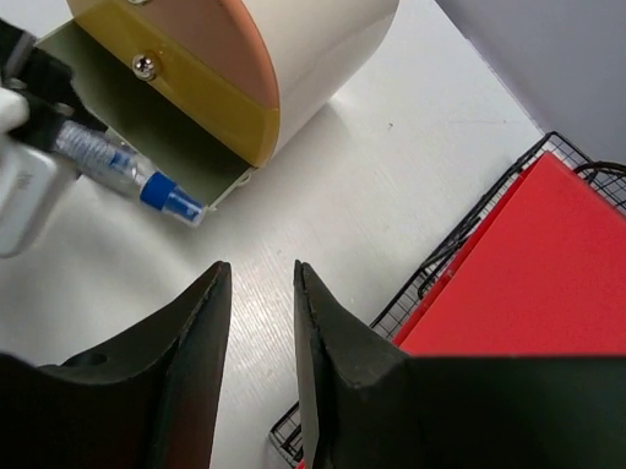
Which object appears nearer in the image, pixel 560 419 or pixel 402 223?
pixel 560 419

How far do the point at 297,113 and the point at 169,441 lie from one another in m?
0.31

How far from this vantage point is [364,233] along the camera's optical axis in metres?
0.49

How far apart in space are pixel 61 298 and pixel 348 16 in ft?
1.10

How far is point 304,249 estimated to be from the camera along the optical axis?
0.48m

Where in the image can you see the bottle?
(124, 172)

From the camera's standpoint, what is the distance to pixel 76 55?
0.40m

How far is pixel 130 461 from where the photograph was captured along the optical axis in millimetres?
60

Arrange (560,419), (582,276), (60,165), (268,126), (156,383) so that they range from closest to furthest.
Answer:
1. (560,419)
2. (156,383)
3. (60,165)
4. (582,276)
5. (268,126)

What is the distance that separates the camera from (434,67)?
0.59 m

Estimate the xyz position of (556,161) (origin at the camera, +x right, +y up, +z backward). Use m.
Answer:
(0.138, 0.042, -0.280)

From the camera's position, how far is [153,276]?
43.6 centimetres

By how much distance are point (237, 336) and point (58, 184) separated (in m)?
0.28

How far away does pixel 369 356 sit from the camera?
8.0 centimetres

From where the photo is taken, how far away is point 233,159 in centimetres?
39.2

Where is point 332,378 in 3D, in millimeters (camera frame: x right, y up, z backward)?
(3, -19, -65)

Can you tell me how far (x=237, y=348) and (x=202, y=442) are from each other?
33.2cm

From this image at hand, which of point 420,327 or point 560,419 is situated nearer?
point 560,419
